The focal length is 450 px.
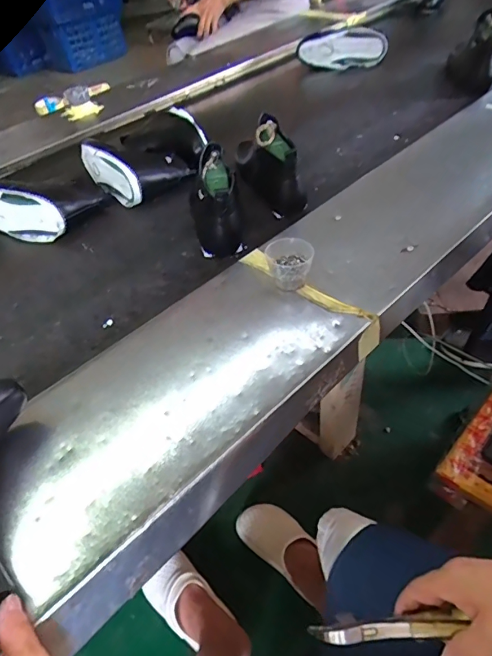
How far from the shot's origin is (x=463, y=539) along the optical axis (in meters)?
0.889

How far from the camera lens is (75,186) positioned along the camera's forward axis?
2.906 ft

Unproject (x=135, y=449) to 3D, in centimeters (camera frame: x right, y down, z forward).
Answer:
(-11.8, 12.9, 47.6)

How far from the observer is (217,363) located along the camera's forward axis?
1.766 ft

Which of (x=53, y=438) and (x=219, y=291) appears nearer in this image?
(x=53, y=438)

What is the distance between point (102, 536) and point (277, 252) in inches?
15.85

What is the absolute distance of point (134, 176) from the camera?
2.743 ft

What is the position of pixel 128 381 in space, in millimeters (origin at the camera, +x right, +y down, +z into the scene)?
(-140, 63, 529)

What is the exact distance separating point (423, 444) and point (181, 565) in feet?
2.351

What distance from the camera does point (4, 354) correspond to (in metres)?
0.645

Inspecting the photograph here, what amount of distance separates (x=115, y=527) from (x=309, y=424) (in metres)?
0.808

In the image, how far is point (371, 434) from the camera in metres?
1.250

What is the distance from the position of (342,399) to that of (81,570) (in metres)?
0.679

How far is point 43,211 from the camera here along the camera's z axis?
786mm

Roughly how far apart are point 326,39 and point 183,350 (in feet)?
3.780

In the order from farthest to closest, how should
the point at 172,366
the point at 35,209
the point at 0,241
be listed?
the point at 0,241
the point at 35,209
the point at 172,366

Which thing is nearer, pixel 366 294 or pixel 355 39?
pixel 366 294

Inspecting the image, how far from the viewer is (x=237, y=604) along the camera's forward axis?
1.002 metres

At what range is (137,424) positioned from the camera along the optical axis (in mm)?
494

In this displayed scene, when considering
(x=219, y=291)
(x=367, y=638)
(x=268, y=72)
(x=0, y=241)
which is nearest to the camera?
(x=367, y=638)

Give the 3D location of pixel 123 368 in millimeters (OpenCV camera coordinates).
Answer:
(-149, 49, 543)

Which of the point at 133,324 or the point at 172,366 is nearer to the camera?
the point at 172,366

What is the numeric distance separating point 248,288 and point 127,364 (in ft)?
0.644
